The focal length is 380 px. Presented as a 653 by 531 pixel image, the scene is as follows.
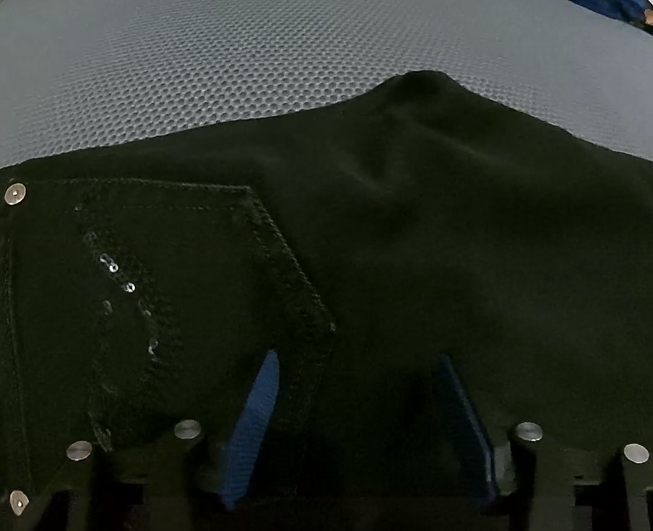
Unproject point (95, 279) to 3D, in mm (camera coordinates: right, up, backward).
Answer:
(-88, -6, -125)

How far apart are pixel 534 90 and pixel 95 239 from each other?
28.3 cm

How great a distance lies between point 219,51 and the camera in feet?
0.67

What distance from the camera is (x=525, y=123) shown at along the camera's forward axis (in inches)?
7.09

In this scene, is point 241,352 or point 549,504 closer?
point 549,504

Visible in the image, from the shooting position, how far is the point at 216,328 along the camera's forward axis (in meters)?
0.12

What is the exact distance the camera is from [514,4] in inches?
11.77

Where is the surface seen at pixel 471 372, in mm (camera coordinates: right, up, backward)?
(52, -39, -127)

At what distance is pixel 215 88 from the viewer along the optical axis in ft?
0.62

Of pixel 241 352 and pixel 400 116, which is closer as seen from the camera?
pixel 241 352

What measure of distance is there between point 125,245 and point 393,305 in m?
0.10

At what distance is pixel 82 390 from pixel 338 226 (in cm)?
11.3

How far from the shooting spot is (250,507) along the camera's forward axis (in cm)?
10.1

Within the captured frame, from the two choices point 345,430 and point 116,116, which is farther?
point 116,116

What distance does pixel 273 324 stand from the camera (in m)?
0.13

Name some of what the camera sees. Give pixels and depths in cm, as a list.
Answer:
- black pants (417,235): 14.6 cm
- back pocket (207,272): 13.2 cm
- grey textured mat (231,43): 20.9 cm

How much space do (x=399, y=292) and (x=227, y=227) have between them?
0.222 feet

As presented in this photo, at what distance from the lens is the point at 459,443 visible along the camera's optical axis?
85 millimetres
